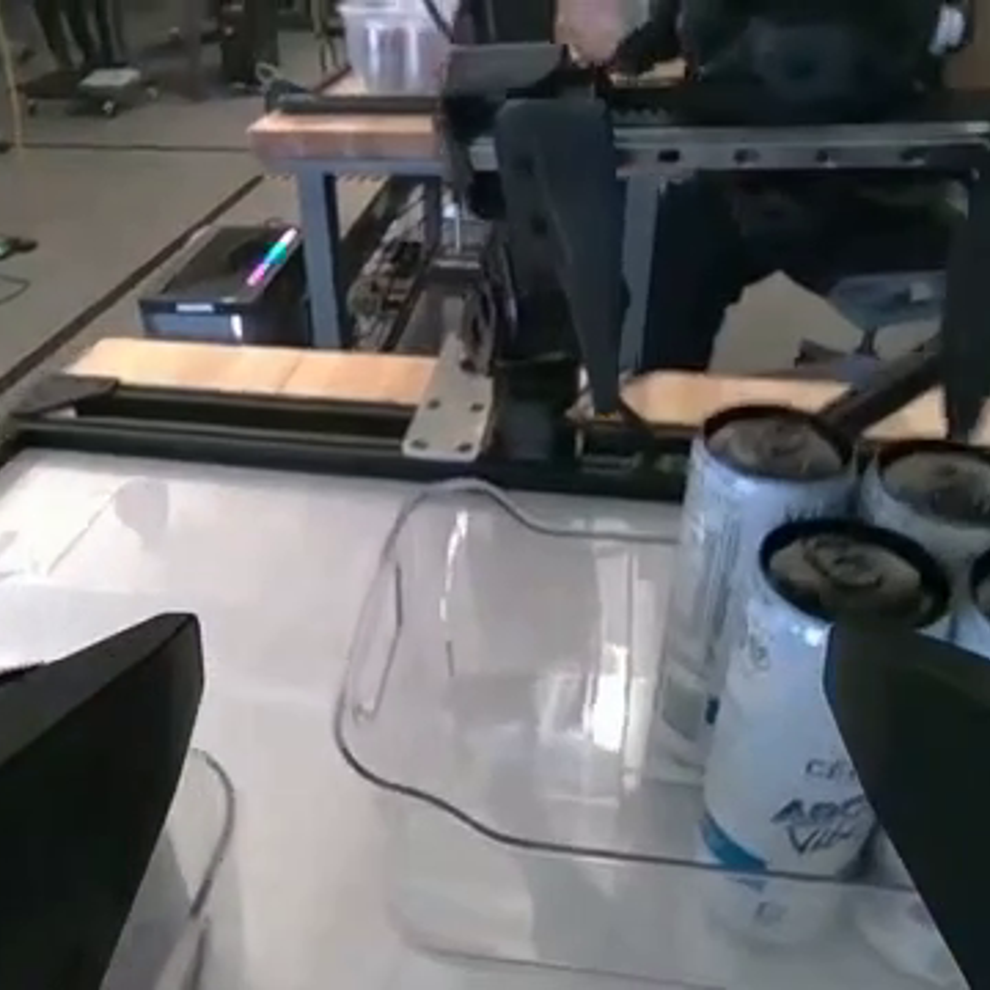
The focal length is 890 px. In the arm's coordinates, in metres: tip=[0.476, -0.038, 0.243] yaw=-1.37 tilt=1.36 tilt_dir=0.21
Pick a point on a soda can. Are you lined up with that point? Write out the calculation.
Soda can: pixel (840, 567)
Going straight down, the gripper lands: below the image
Gap right in the image ≈ 0.102 m
Gap up in the image ≈ 0.130 m
Image right, in the arm's axes = (cos(yaw), sin(yaw)) = (cos(-1.37), sin(-1.37)) = (0.199, -0.980)
Image up, in the arm's axes = (-sin(yaw), cos(yaw)) = (0.980, 0.199)
Move = gap right × image right + gap up × image up = 0.102 × (0.199, -0.980) + 0.130 × (0.980, 0.199) = (0.148, -0.074) m
Target = tip + move = (0.476, -0.038) + (0.148, -0.074) = (0.624, -0.112) m
Length of the move = √(0.148² + (-0.074)²) = 0.165 m
Lined up (within 0.02 m)? 0.165 ≥ 0.02, so no
